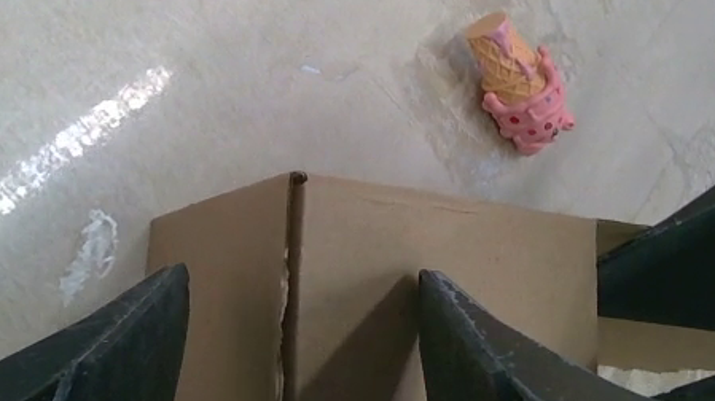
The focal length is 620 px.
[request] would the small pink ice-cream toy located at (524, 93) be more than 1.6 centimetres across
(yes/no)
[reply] yes
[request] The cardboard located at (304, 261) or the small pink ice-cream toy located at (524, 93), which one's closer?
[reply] the cardboard
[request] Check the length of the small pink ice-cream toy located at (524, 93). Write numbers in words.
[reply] seven centimetres
